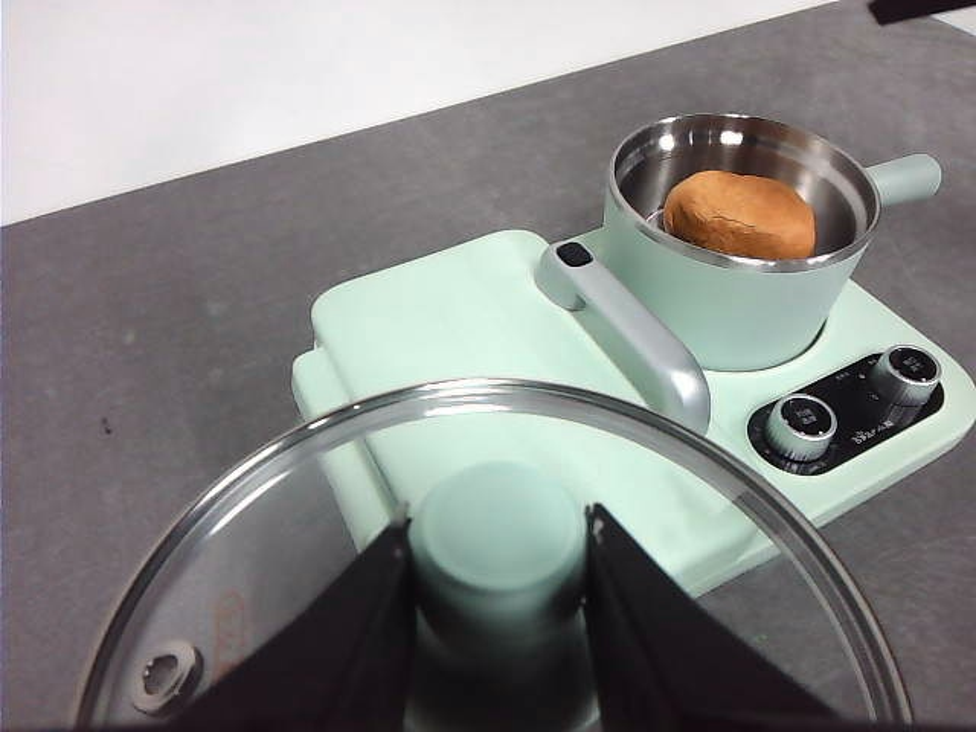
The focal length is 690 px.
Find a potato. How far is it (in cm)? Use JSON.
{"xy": [738, 215], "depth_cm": 40.6}
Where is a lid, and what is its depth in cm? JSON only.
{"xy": [290, 593], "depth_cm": 16.8}
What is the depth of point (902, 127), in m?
0.728
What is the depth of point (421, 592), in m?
0.109
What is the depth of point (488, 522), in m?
0.112
